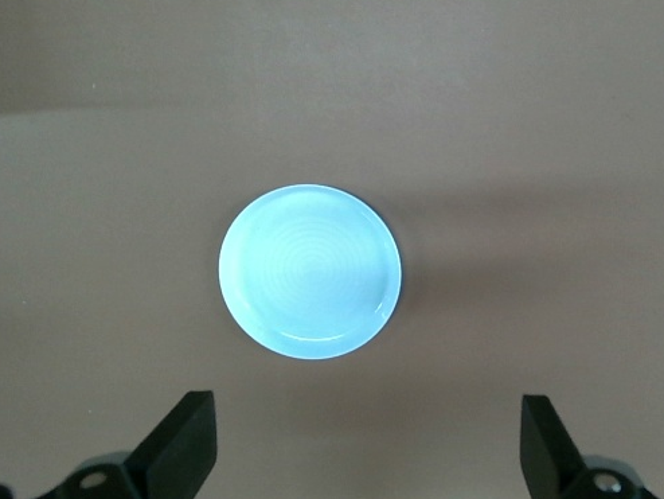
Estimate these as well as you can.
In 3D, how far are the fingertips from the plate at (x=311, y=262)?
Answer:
38.8 centimetres
